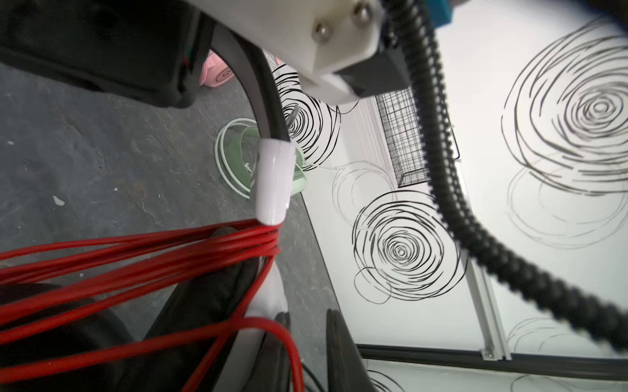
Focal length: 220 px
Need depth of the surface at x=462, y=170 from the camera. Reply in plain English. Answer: About 561 millimetres from the camera.
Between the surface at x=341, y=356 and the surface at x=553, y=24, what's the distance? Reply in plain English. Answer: roughly 696 millimetres
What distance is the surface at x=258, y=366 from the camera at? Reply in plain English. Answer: 64 millimetres.
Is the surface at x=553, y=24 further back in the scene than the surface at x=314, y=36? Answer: Yes.
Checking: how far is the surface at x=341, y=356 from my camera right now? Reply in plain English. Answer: 66 millimetres, roughly.
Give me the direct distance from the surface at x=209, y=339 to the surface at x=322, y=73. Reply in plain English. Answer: My estimate is 97 millimetres.
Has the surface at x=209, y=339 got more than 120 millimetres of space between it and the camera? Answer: No.
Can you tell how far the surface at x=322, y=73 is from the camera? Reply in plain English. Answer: 81 millimetres, roughly.
